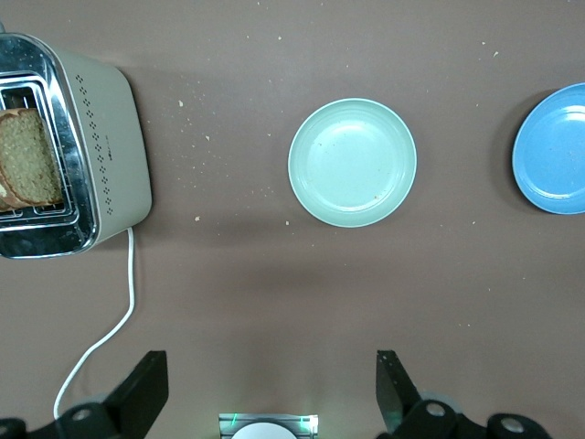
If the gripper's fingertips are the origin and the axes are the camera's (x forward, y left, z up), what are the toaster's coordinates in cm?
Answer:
(24.3, 23.7, 20.7)
